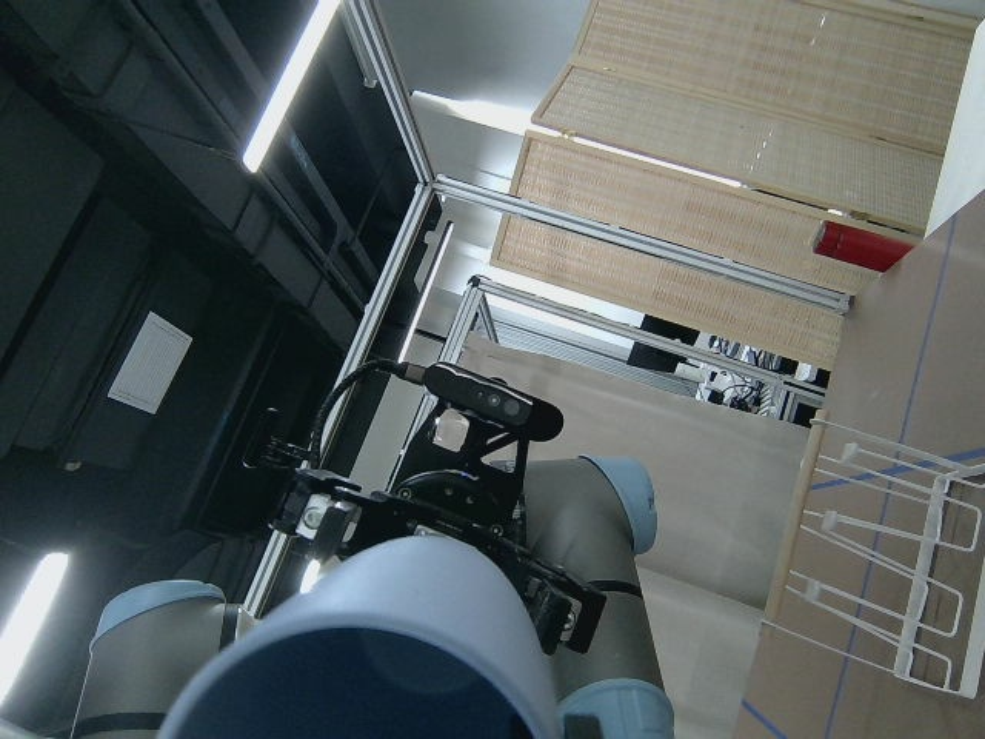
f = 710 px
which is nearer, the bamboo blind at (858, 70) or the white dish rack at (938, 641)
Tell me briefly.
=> the white dish rack
